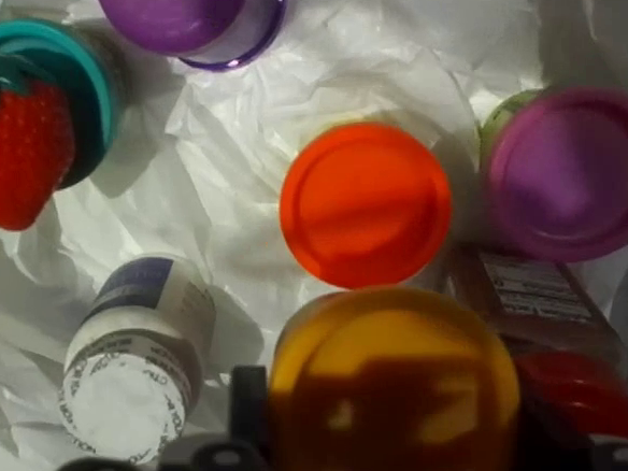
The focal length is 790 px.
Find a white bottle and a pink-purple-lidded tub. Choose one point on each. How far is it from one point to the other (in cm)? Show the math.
White bottle: pixel (137, 355), depth: about 23.4 cm
Pink-purple-lidded tub: pixel (577, 172), depth: about 23.1 cm
Offset across the image: about 14.0 cm
Depth offset = 23.4 - 23.1 = 0.3 cm
Straight-line distance = sqrt(offset across the image^2 + depth offset^2) = sqrt(14.0^2 + 0.3^2) = 14.0 cm
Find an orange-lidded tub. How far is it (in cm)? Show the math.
Position in the image: (369, 205)
Edge pixels: (280, 216), (452, 193)
Span in pixels = sqrt((452 - 280)^2 + (216 - 193)^2) = 174 px
Physical span: about 5.1 cm
Depth = focal length * physical span / span in pixels = 790 * 5.1 / 174 = 23.2 cm
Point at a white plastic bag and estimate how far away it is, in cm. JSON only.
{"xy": [490, 6], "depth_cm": 25.1}
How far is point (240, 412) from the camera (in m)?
0.143
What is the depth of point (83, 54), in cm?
22.9
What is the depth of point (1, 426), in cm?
25.0
